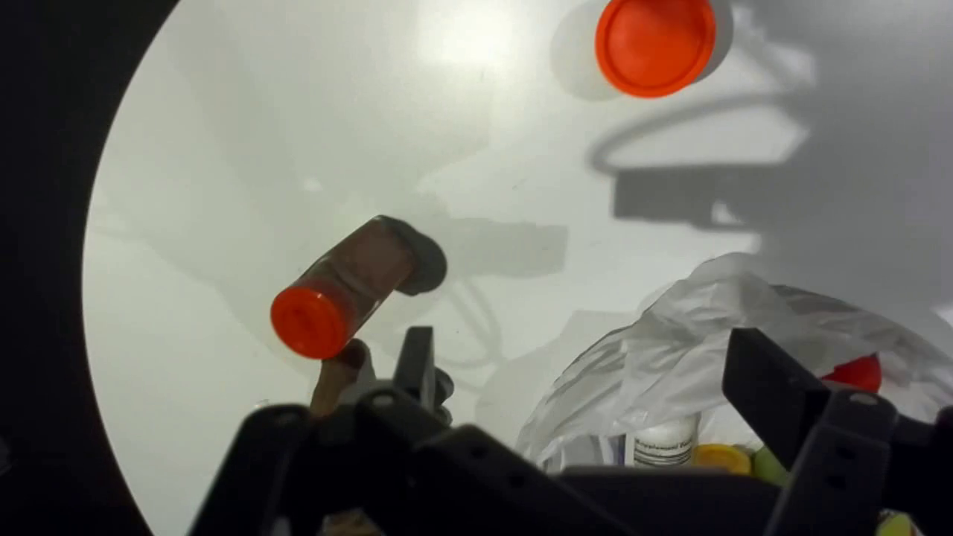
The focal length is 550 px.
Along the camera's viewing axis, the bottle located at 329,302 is 27.8 centimetres out.
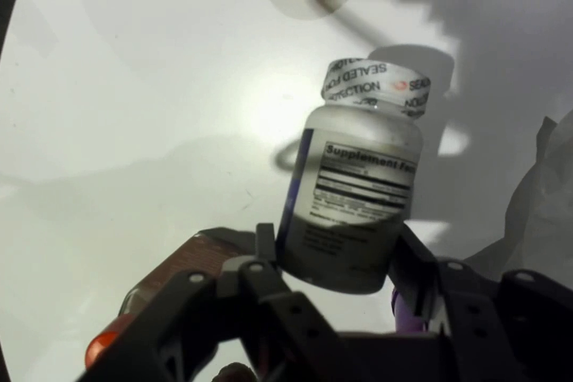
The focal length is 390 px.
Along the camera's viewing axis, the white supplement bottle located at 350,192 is 13.4 centimetres out.
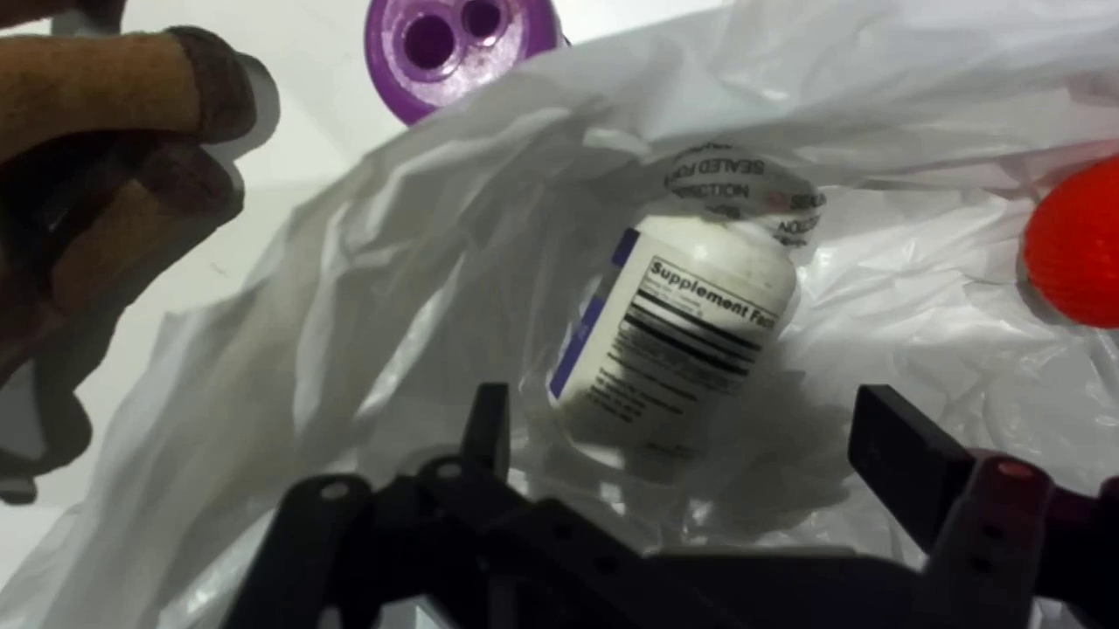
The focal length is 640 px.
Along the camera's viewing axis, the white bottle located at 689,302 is 14.9 centimetres out.
